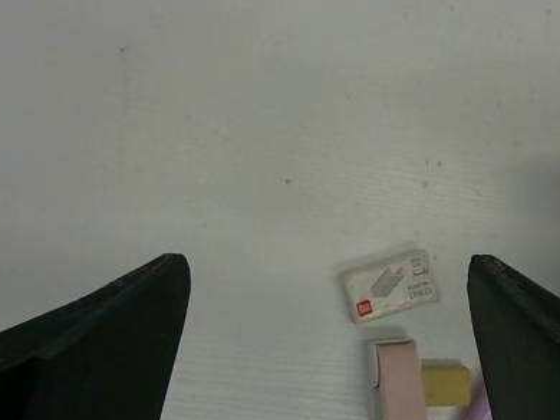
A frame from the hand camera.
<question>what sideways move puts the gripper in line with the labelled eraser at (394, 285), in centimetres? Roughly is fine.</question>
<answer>That's 3 centimetres right.</answer>
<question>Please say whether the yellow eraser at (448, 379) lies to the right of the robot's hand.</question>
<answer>Yes</answer>
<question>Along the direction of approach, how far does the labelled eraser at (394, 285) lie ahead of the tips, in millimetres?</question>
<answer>Roughly 88 millimetres.</answer>
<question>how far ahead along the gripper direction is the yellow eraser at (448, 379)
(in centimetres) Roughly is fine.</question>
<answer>Close to 5 centimetres.</answer>
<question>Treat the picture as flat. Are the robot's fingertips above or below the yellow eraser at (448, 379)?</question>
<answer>The robot's fingertips appear above the yellow eraser at (448, 379) in the picture.</answer>
